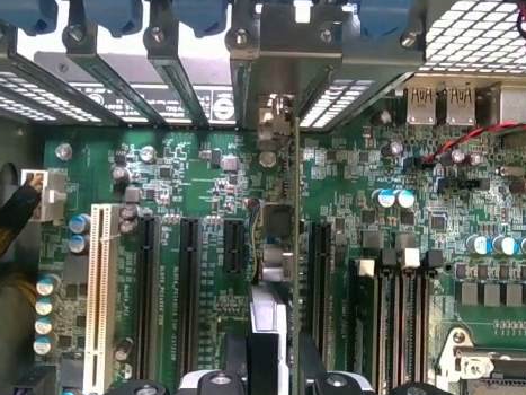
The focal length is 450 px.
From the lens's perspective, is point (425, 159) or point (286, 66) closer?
point (286, 66)

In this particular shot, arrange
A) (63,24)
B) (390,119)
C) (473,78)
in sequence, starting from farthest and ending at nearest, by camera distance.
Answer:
(390,119)
(473,78)
(63,24)

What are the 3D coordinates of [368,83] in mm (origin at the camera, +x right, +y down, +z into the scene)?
(30, -33, 128)

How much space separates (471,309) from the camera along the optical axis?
0.221 metres

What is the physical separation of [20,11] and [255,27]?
54mm

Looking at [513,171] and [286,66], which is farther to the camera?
[513,171]

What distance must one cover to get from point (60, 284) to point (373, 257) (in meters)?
0.152

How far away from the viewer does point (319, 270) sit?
20.9cm

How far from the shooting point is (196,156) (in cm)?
21.5

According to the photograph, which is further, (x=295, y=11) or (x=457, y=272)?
(x=457, y=272)

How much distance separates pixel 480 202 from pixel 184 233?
5.63 inches

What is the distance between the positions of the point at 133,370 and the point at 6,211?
0.334ft

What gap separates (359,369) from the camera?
212mm

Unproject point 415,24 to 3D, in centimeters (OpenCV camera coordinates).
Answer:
(3.7, -4.3, 10.9)

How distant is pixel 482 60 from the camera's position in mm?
168

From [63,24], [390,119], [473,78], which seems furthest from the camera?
[390,119]

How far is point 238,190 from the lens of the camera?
21.6cm

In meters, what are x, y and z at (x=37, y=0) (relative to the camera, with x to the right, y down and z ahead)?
(-0.050, -0.044, 0.093)

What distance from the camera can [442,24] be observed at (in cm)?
13.6

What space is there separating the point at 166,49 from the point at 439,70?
0.124 metres

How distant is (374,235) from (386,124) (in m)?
0.053

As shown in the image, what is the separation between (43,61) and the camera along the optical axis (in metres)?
0.119

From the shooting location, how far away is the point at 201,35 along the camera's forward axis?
3.99 inches
